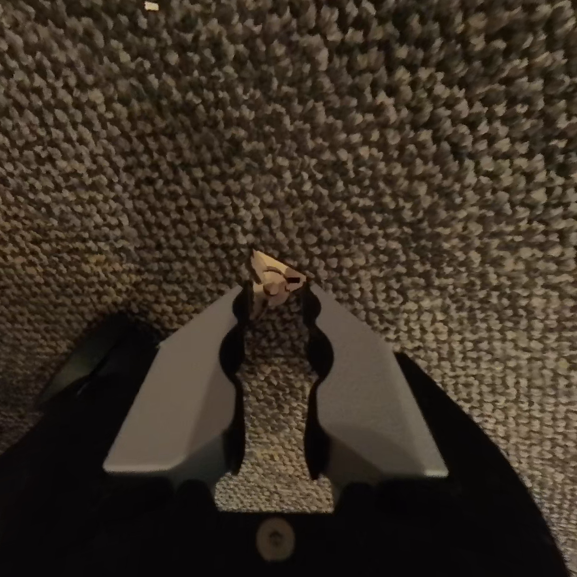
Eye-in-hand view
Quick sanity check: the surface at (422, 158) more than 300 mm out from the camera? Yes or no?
No

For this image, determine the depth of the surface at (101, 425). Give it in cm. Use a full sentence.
The depth of the surface at (101, 425) is 6.8 cm.

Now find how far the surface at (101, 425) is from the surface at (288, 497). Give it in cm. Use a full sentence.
Measured in 3D, the distance from the surface at (288, 497) to the surface at (101, 425) is 23.9 cm.

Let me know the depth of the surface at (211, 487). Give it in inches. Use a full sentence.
The camera is separated from the surface at (211, 487) by 2.7 in.

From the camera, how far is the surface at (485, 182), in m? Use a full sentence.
From the lens, the surface at (485, 182) is about 0.137 m away.

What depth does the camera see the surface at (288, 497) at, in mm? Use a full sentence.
Seen from the camera, the surface at (288, 497) lies at a depth of 255 mm.

